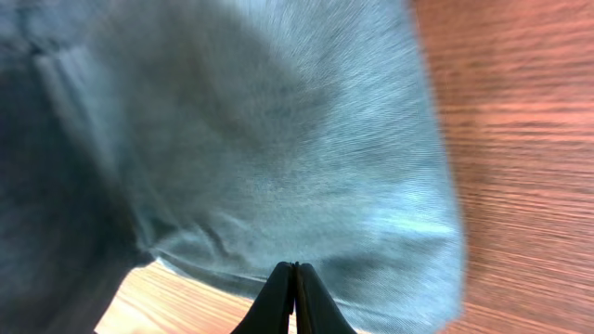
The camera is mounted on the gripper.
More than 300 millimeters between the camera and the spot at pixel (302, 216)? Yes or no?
no
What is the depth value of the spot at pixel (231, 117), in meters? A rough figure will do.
0.16 meters
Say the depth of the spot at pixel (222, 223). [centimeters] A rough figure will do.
20 centimeters
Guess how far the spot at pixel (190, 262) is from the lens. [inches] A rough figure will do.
9 inches
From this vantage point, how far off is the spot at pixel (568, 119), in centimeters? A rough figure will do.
10 centimeters
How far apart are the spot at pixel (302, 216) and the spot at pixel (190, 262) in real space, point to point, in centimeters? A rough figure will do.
12 centimeters
